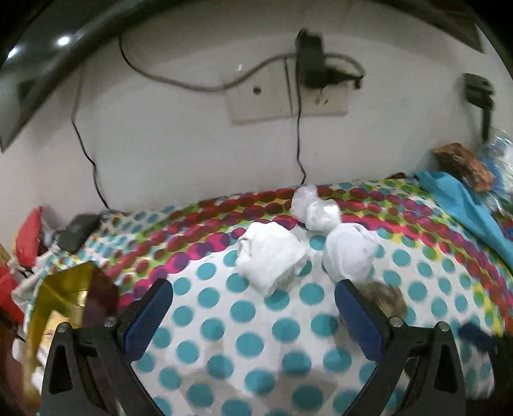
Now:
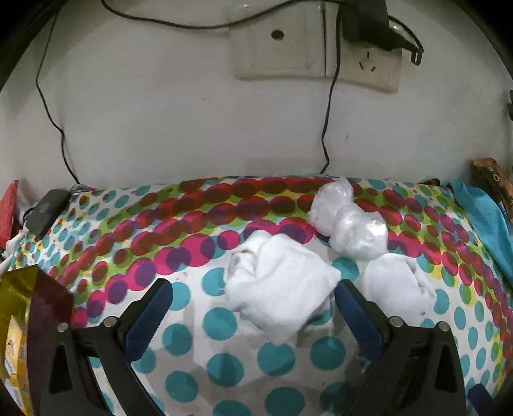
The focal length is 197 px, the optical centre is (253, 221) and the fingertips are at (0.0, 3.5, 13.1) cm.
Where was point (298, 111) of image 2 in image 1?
[277, 142]
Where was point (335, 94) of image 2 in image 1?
[301, 126]
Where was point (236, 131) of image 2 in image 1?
[236, 161]
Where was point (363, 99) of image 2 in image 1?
[323, 124]
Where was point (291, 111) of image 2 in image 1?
[272, 143]
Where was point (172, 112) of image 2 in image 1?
[189, 150]
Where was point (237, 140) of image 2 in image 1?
[237, 167]
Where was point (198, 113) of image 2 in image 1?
[208, 150]
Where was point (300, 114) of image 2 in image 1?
[279, 144]
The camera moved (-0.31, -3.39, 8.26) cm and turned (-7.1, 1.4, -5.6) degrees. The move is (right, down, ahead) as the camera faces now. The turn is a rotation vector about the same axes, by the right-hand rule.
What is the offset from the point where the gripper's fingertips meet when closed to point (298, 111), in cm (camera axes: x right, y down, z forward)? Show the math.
Same point in image 1: (277, 142)
Lens distortion: too large to triangulate
Depth ≈ 17.1 cm
Right of the camera ≈ 4.5 cm
Down from the camera ≈ -10.9 cm
From the fingertips = (right, down, depth) − fingertips = (4.5, -10.9, 17.1) − (0.0, 3.5, 13.1) = (4.5, -14.4, 4.0) cm
Would the fingertips close on that exact spot? no
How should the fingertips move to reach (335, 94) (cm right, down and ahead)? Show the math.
Same point in image 1: (301, 126)
Lens distortion: too large to triangulate
Depth ≈ 15.2 cm
Right of the camera ≈ 8.0 cm
Down from the camera ≈ -12.4 cm
From the fingertips = (right, down, depth) − fingertips = (8.0, -12.4, 15.2) − (0.0, 3.5, 13.1) = (8.0, -15.9, 2.1) cm
Would the fingertips close on that exact spot? no
